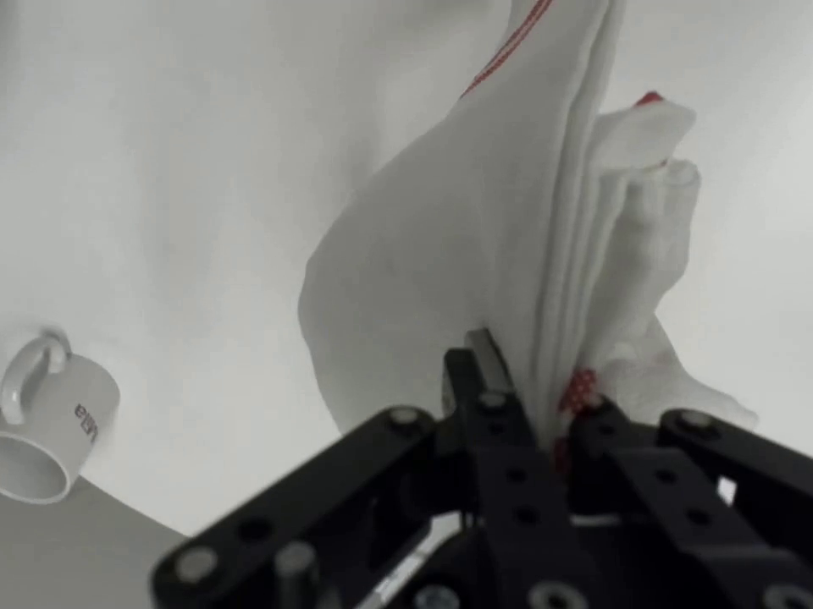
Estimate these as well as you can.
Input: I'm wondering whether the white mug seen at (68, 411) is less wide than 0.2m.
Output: Yep.
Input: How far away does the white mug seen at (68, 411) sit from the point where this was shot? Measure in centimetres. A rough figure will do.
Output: 52cm.
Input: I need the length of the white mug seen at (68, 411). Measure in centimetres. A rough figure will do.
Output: 13cm.
